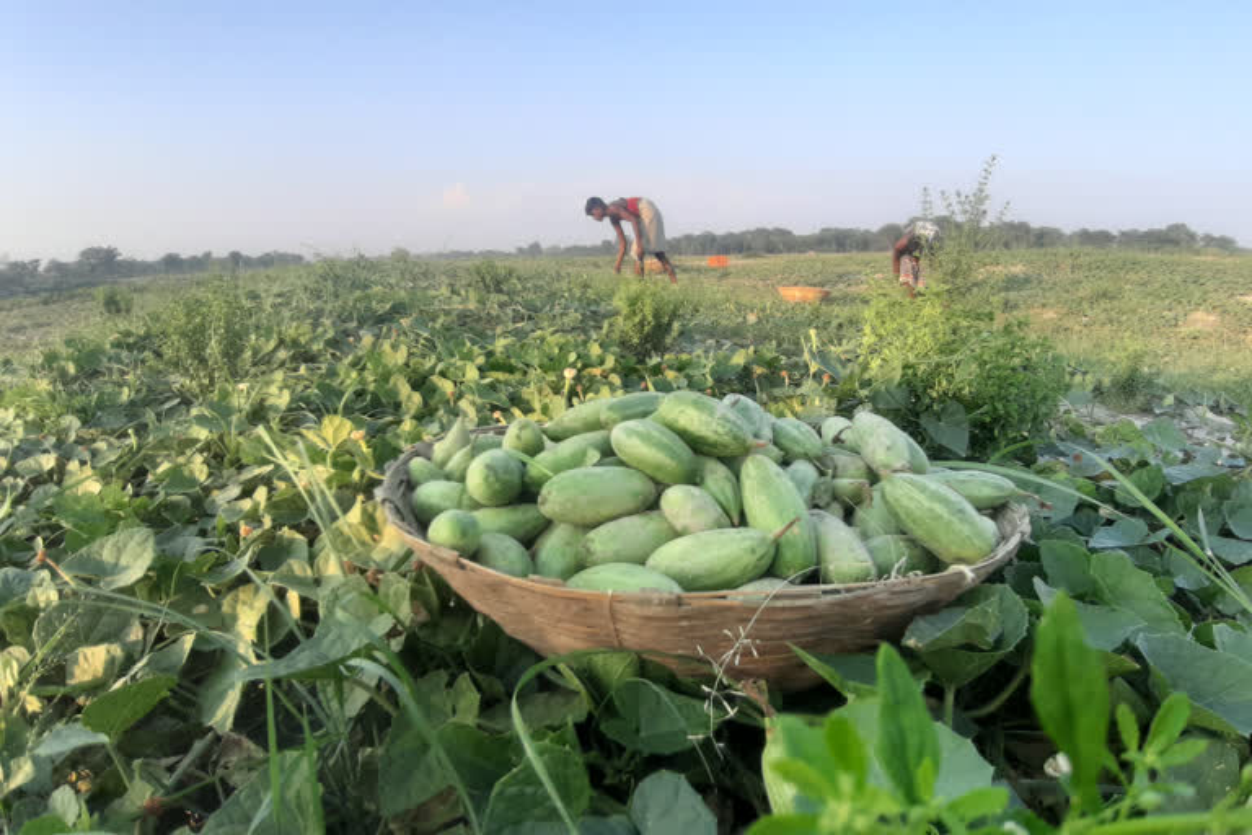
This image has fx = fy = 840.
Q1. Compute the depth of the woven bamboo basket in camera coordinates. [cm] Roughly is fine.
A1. 67cm

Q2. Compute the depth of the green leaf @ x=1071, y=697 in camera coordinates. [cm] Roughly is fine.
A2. 32cm

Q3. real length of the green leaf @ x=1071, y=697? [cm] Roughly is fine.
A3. 8cm

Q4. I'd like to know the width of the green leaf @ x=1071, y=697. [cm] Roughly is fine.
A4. 3cm

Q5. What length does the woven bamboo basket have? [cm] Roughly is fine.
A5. 49cm

